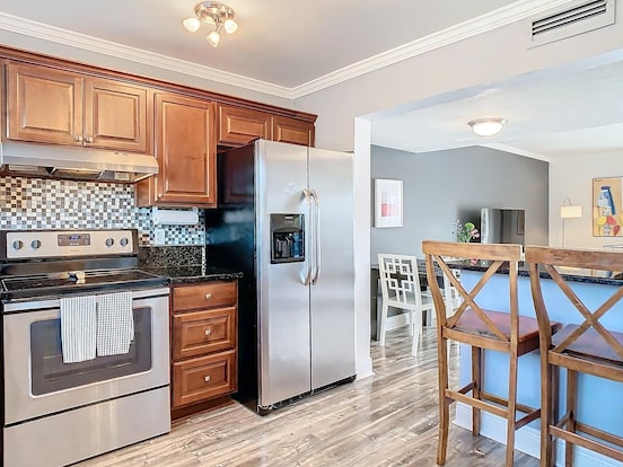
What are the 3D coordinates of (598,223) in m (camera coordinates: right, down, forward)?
(5.11, -0.17, 7.47)

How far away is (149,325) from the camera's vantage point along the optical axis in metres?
2.53

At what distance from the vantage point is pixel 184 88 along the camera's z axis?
2986 mm

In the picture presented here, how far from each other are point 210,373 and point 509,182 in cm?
633

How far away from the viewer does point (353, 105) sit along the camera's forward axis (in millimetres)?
3387

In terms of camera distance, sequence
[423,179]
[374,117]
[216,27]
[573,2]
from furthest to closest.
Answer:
[423,179] > [374,117] > [216,27] > [573,2]

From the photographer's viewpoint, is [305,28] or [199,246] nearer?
[305,28]

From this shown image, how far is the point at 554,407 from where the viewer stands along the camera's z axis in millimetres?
2195

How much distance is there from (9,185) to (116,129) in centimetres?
72

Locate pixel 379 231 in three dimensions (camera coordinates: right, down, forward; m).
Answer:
(0.85, -0.02, 5.27)

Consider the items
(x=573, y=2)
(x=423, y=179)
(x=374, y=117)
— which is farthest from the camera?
(x=423, y=179)

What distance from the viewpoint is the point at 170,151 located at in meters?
2.95

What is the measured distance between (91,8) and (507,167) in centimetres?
668

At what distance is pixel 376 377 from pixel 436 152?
362 centimetres

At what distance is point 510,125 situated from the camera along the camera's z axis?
15.6ft

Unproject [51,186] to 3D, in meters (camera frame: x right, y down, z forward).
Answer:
(-1.68, -0.30, 2.81)

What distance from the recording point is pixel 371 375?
11.7 feet

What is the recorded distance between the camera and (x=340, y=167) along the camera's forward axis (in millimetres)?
3210

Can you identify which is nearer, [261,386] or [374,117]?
[261,386]

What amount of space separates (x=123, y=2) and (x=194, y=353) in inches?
83.0

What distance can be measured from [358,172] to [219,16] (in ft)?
5.04

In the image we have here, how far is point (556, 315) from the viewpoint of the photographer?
2276 millimetres

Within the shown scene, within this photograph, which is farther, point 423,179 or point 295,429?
point 423,179
